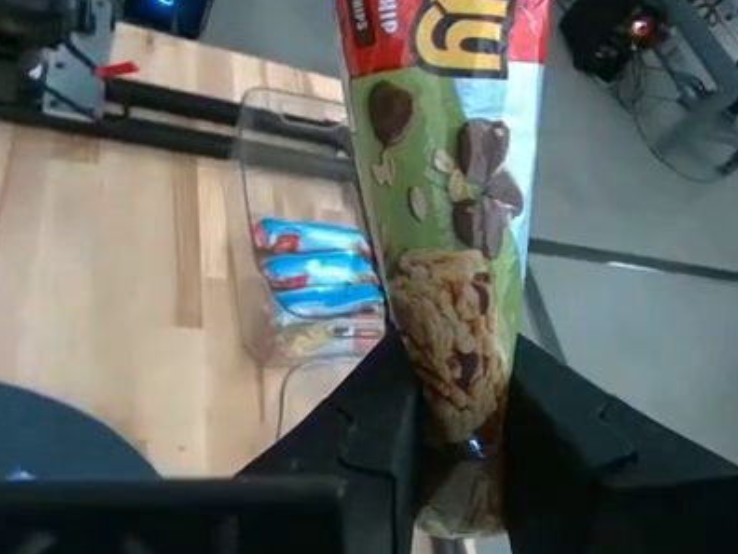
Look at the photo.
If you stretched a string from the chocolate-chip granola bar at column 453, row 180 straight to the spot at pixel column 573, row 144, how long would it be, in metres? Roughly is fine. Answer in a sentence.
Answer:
They're about 3.0 m apart.
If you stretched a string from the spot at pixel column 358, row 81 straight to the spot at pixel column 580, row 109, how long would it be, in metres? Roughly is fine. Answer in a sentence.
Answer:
They're about 3.3 m apart.
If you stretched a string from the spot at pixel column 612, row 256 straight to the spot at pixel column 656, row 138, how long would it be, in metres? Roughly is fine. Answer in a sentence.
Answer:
They're about 1.2 m apart.
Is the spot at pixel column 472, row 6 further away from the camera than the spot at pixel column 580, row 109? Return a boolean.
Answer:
False
